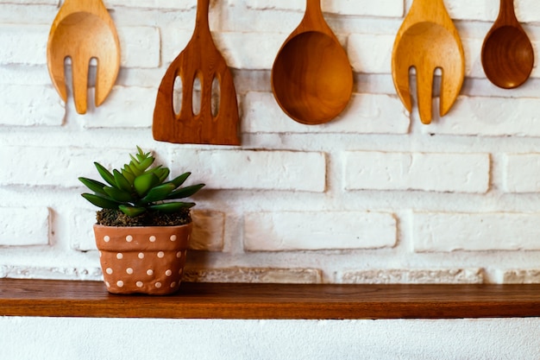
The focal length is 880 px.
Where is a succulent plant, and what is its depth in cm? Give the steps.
Pixel: (139, 187)
Endpoints: (78, 179), (199, 189)
Size in the image = sqrt((199 - 78)**2 + (189 - 179)**2) = 121 px
Physical size ~ 12.5 cm
Depth = focal length * physical size / size in the image = 880 * 12.5 / 121 = 90.9 cm
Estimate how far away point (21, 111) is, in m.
0.97
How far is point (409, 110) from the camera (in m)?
0.99
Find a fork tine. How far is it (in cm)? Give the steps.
Pixel: (80, 82)
Endpoints: (79, 56), (81, 114)
Size in the image = sqrt((81 - 79)**2 + (114 - 56)**2) = 58 px
Physical size ~ 6.3 cm
Depth = focal length * physical size / size in the image = 880 * 6.3 / 58 = 95.6 cm
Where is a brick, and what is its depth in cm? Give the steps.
Pixel: (346, 123)
Endpoints: (244, 116), (408, 117)
Size in the image = sqrt((408 - 244)**2 + (117 - 116)**2) = 164 px
Physical size ~ 18.5 cm
Depth = focal length * physical size / size in the image = 880 * 18.5 / 164 = 99.3 cm
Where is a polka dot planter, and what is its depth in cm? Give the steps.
Pixel: (142, 257)
Endpoints: (99, 257), (185, 258)
Size in the image = sqrt((185 - 99)**2 + (258 - 257)**2) = 86 px
Physical size ~ 8.8 cm
Depth = focal length * physical size / size in the image = 880 * 8.8 / 86 = 90.0 cm
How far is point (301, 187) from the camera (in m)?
0.99
